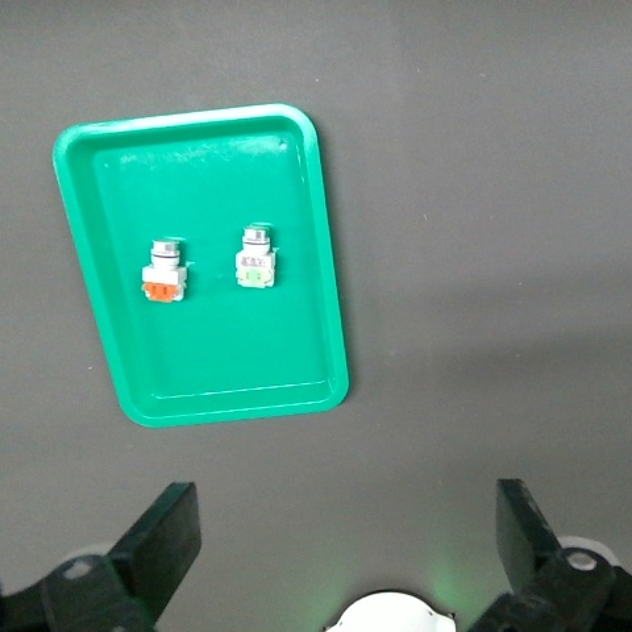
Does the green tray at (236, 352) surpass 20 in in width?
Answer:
no
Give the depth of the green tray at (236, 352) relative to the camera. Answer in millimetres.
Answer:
roughly 594 mm
